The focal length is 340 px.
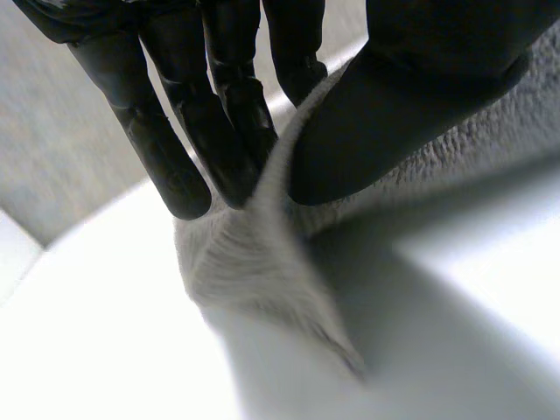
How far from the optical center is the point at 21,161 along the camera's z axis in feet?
1.826

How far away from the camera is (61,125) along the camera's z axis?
21.98 inches

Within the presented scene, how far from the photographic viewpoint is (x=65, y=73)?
53.6 centimetres

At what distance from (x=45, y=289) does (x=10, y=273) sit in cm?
13.4

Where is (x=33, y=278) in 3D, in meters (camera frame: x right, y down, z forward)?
(-0.337, 0.090, 0.464)

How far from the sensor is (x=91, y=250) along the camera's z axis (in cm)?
45.3

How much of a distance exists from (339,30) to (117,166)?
0.482 meters

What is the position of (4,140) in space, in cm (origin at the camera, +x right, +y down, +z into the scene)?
(-43.8, -11.5, 54.0)

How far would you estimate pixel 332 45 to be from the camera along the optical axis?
0.651 m

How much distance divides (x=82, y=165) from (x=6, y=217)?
14.6 centimetres

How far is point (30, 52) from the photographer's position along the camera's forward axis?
0.515 meters

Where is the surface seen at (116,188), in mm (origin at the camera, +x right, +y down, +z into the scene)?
(-296, -44, 617)

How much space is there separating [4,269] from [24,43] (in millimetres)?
335

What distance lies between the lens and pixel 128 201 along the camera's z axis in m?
0.575

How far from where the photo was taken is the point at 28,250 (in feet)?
1.822

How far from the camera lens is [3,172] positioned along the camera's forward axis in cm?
55.4

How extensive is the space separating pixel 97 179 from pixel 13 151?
12.7 cm

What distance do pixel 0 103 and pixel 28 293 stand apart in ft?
1.015
